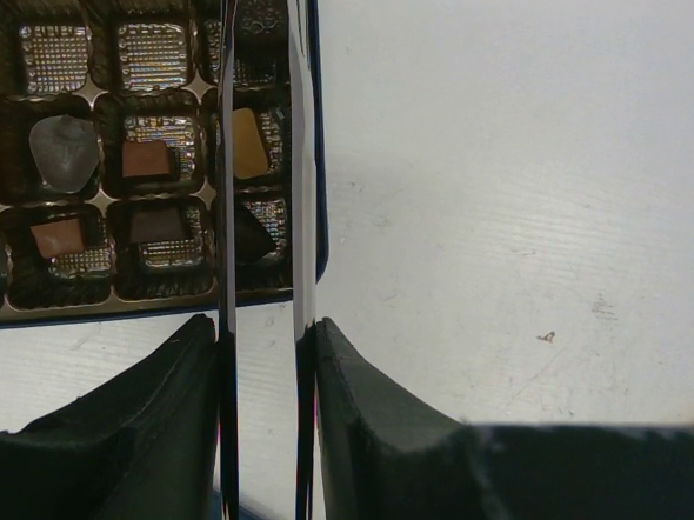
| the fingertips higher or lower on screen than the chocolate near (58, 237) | lower |
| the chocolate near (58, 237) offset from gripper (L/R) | 9.1 cm left |
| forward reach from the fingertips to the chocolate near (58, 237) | 6.4 cm |
